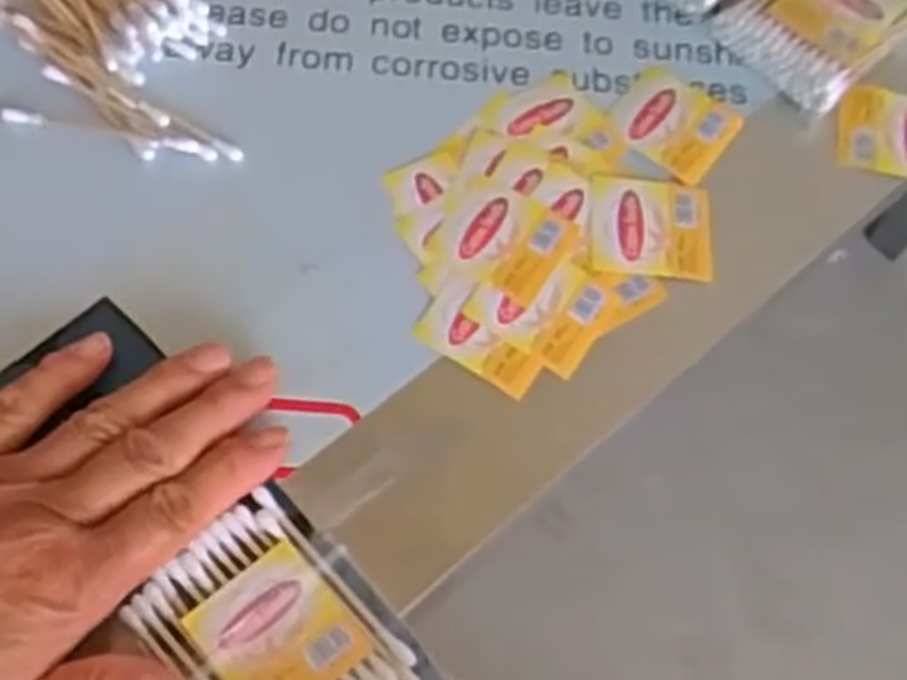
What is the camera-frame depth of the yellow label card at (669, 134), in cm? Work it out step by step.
Opposite edges: (622, 94), (719, 158)
Real size across the view ≈ 4.4 cm
Size in pixels = √((719 − 622)² + (158 − 94)²) = 116 px
Focal length ≈ 1110 px
Depth = focal length × real size ÷ size in pixels = 1110 × 4.4 ÷ 116 = 42.1 cm
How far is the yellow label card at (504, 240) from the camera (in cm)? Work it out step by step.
Opposite edges: (447, 212), (557, 269)
Real size across the view ≈ 4.3 cm
Size in pixels = √((557 − 447)² + (269 − 212)²) = 124 px
Depth = focal length × real size ÷ size in pixels = 1110 × 4.3 ÷ 124 = 38.5 cm
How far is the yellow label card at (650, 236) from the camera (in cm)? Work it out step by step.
Opposite edges: (586, 229), (710, 229)
Real size across the view ≈ 4.5 cm
Size in pixels = 710 − 586 = 124 px
Depth = focal length × real size ÷ size in pixels = 1110 × 4.5 ÷ 124 = 40.3 cm
